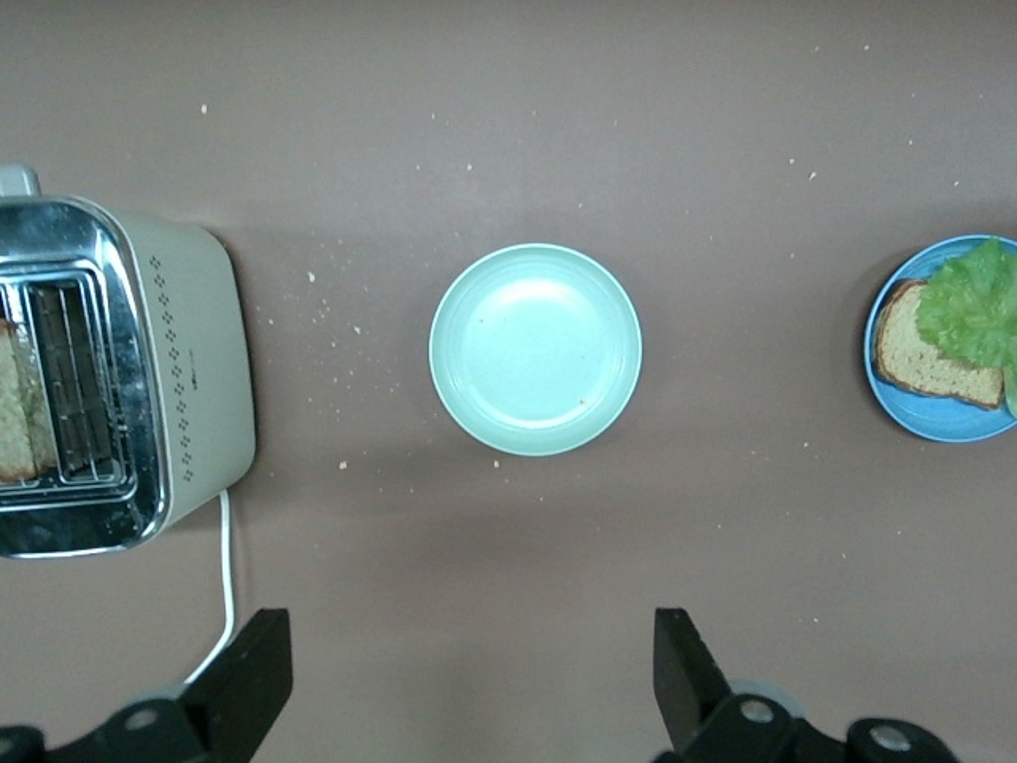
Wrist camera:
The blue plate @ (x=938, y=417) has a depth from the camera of 60.4cm.
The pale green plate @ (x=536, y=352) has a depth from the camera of 59.4cm.
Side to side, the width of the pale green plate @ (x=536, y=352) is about 20.0cm.
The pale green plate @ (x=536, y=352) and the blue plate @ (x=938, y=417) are 40.4cm apart.
